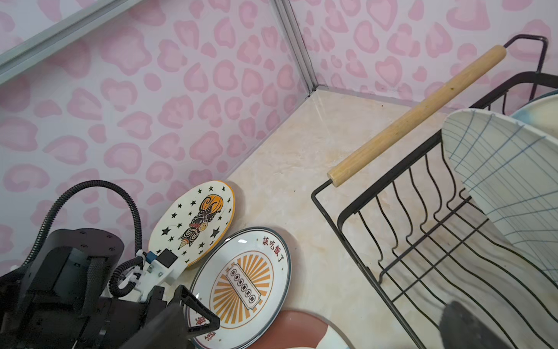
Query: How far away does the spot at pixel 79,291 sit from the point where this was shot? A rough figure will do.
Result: Roughly 32 centimetres.
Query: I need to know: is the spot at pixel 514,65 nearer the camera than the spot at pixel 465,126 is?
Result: No.
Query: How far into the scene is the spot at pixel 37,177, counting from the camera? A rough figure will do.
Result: Roughly 56 centimetres.
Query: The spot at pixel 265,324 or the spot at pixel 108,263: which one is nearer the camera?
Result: The spot at pixel 108,263.
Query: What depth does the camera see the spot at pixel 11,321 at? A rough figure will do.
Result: Roughly 29 centimetres.
